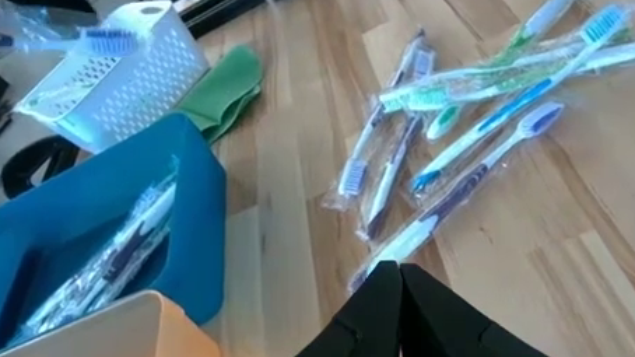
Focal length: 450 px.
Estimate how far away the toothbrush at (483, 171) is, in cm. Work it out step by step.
True size ≈ 18.2 cm
Opposite edges: (355, 289), (558, 103)
Size in the image = √((558 − 355)² + (289 − 103)²) = 275 px
Distance from the camera = focal length × true size / size in the image = 450 × 18.2 / 275 = 29.8 cm
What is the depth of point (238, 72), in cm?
51.5
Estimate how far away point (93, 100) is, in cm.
47.0
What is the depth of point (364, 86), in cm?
42.3
